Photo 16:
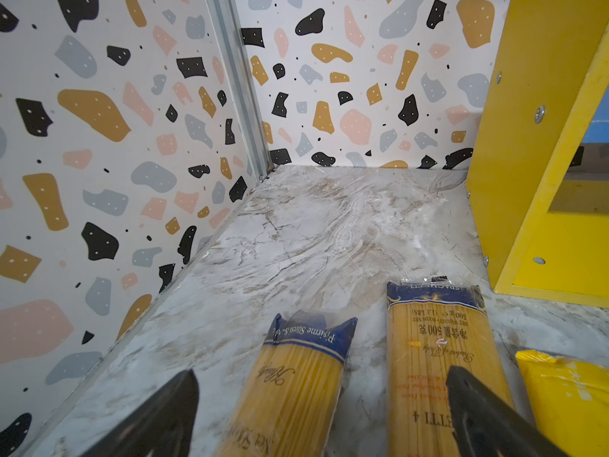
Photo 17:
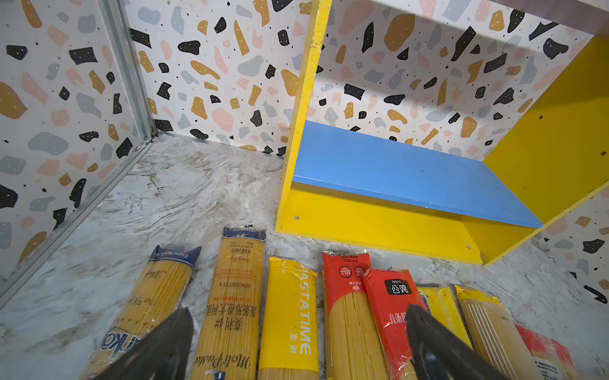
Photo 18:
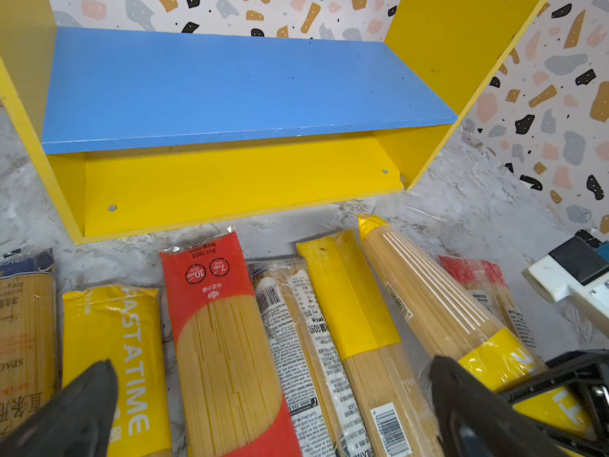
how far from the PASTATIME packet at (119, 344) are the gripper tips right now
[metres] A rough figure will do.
0.25 metres
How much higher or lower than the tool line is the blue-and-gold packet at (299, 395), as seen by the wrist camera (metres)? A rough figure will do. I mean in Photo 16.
0.07 metres down
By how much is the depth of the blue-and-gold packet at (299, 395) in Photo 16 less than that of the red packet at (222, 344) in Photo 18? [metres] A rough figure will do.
0.12 metres
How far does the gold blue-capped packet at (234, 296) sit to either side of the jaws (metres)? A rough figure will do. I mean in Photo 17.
0.09 metres to the left
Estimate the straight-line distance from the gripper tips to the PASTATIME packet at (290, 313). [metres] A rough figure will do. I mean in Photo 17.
0.24 metres
